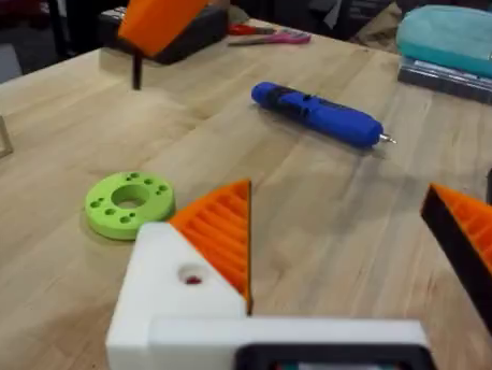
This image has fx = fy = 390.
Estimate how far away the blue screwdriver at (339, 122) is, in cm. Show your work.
True span ≈ 22.3 cm
Edges: (251, 88), (392, 142)
Span in the image = √((392 − 251)² + (142 − 88)²) = 151 px
Distance = focal length × true span ÷ span in the image = 390 × 22.3 ÷ 151 = 57.6 cm
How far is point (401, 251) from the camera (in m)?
0.401
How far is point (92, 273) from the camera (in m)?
0.344
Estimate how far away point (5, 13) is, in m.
1.371
